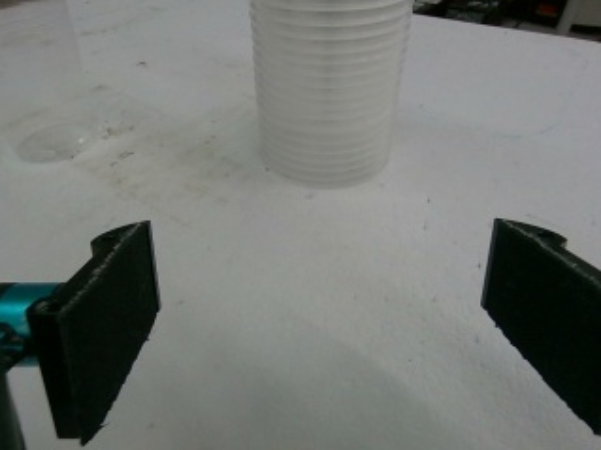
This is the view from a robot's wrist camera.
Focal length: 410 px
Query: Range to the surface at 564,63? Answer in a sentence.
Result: It's roughly 0.330 meters from the lens.
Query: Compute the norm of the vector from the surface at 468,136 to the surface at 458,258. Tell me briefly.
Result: 0.104 meters
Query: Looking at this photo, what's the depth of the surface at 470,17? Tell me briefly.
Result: About 1.419 meters.
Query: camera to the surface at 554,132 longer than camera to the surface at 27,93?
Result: Yep
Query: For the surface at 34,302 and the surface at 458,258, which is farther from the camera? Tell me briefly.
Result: Probably the surface at 458,258.
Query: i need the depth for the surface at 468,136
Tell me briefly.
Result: Estimated at 0.245 meters.
